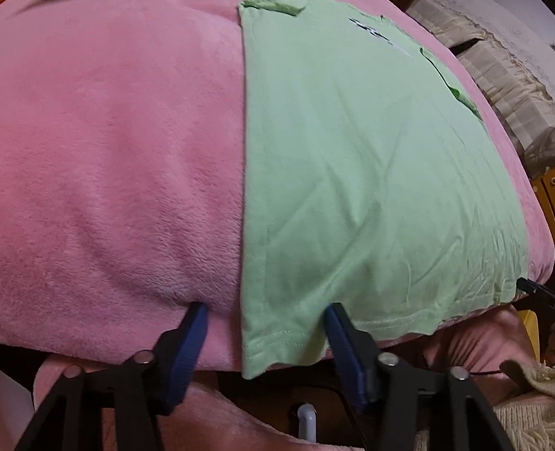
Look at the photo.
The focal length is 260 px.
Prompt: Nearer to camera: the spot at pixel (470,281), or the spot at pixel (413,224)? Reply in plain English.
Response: Out of the spot at pixel (470,281) and the spot at pixel (413,224), closest to the camera is the spot at pixel (413,224).

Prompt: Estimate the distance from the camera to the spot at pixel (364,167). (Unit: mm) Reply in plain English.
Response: From the viewpoint of this photo, the spot at pixel (364,167) is 140 millimetres away.

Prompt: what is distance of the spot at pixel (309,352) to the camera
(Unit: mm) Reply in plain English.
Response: The spot at pixel (309,352) sits 120 millimetres from the camera.

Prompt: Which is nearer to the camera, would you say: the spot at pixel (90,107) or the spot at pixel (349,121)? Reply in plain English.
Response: Out of the spot at pixel (90,107) and the spot at pixel (349,121), closest to the camera is the spot at pixel (90,107).

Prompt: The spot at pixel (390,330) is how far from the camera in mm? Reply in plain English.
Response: The spot at pixel (390,330) appears at a camera distance of 144 millimetres.

